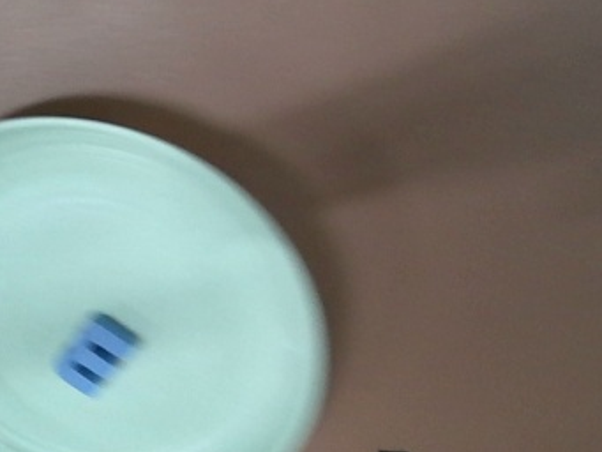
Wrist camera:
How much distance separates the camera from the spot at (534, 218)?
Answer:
278 mm
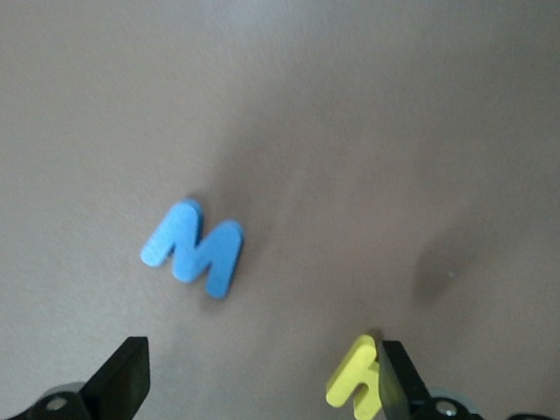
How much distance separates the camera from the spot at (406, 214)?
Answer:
164 mm
